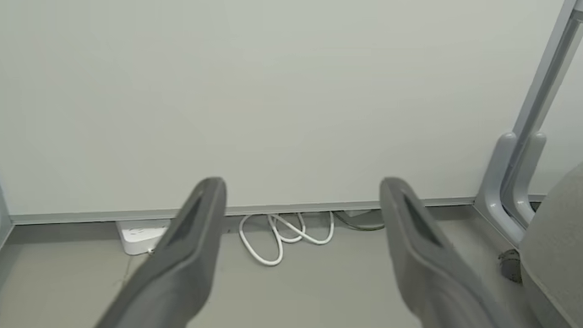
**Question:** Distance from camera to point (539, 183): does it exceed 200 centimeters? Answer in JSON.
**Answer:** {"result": false}

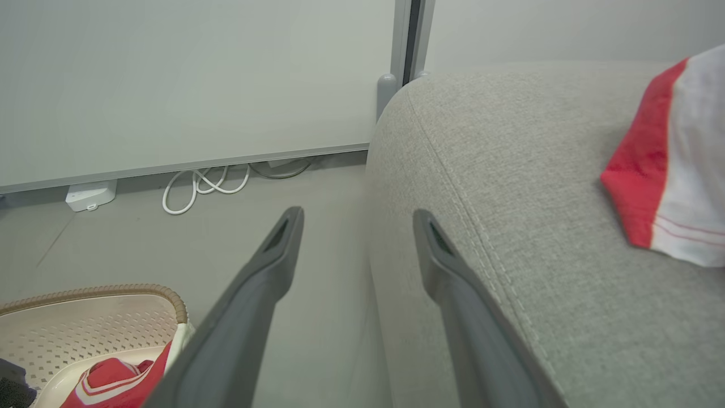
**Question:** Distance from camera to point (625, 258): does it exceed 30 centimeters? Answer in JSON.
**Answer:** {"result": false}

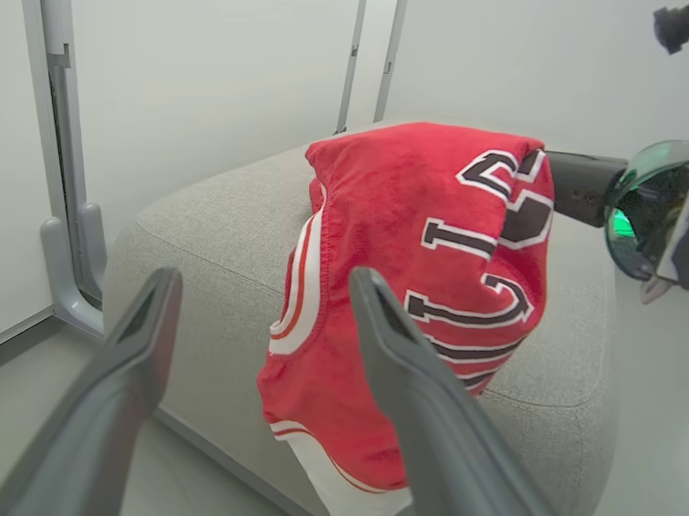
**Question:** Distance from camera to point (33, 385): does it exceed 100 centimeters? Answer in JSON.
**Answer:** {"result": false}

